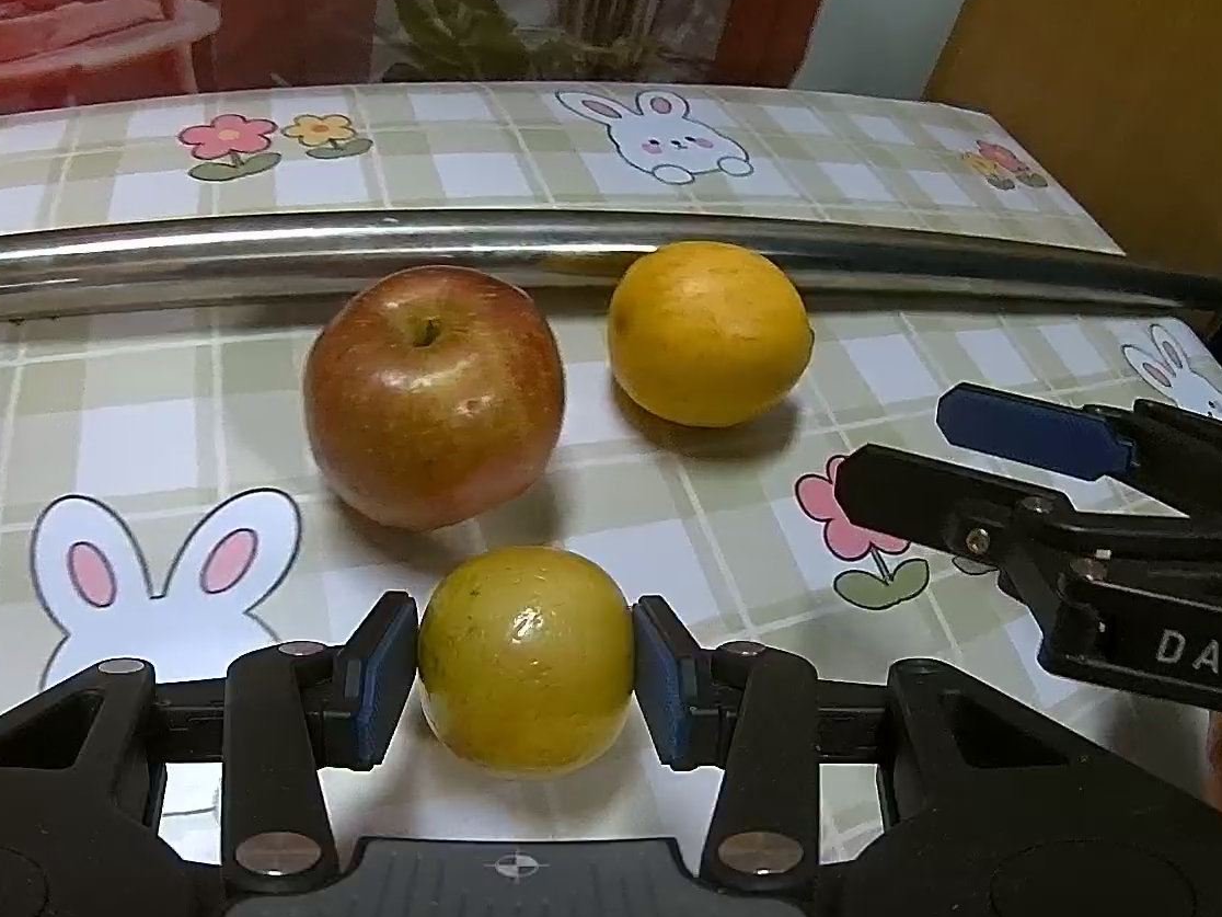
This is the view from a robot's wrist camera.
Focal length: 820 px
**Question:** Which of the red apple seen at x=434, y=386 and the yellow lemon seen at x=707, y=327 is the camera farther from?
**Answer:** the yellow lemon

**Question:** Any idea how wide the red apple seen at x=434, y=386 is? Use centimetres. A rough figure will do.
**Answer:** 6cm

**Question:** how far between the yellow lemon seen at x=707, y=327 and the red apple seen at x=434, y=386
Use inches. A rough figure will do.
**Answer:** 3in

